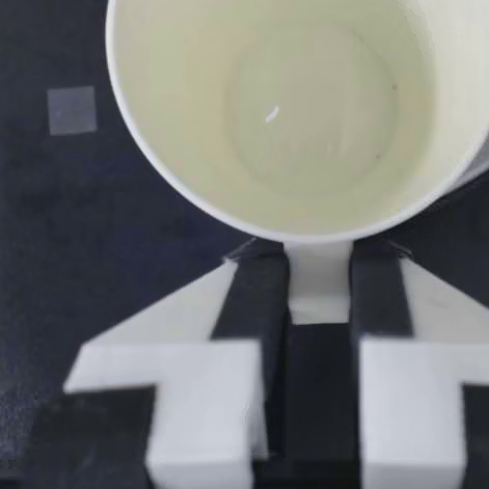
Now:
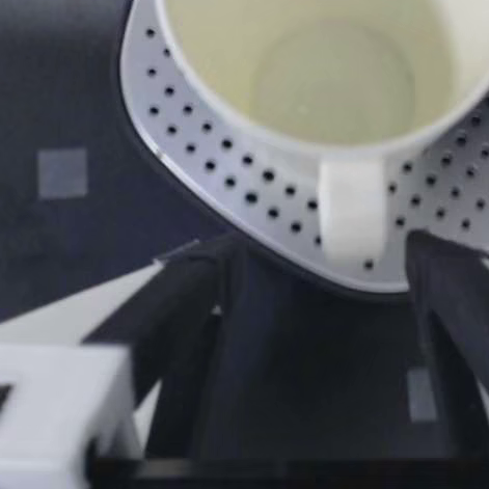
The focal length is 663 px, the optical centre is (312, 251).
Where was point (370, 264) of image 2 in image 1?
hidden
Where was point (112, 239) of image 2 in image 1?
[122, 173]
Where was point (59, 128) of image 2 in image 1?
[66, 67]
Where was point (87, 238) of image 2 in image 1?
[97, 173]
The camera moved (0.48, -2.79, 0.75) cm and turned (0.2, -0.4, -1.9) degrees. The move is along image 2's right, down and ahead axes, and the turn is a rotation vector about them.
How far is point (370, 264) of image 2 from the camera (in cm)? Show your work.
In image 1: hidden, so can't triangulate
Estimated depth ~ 22.3 cm
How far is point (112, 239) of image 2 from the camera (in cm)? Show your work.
In image 1: (122, 173)
Lens distortion: small
Without the rotation = (122, 173) rotated by (-0.2, 0.4, 1.9) degrees = (130, 169)
Parallax in y = 169 - 239 = -70 px
Pixels from centre = 169 - 251 = -82 px
Depth = (focal length * move down - pixels from centre * move ahead) / parallax = (663 * (-2.79) - (-82) * 0.75) / (-70) = (-1849.77 - (-61.5)) / (-70) = -1788.27 / (-70) = 25.5 cm
